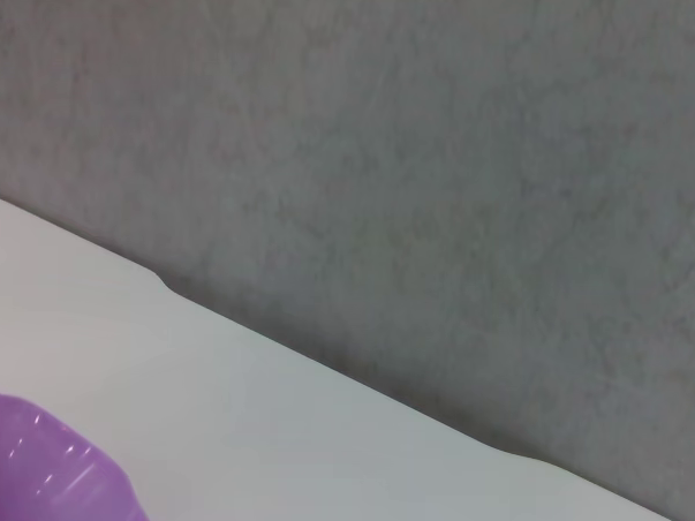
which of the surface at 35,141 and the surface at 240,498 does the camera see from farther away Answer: surface at 35,141
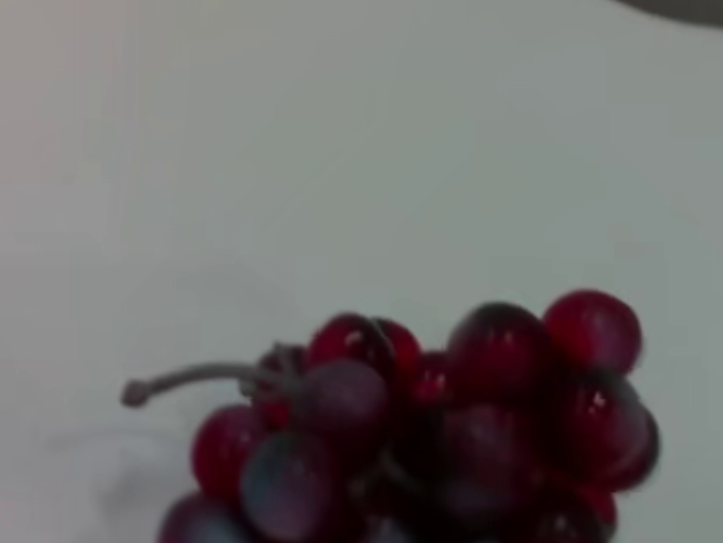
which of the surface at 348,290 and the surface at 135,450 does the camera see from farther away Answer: surface at 348,290
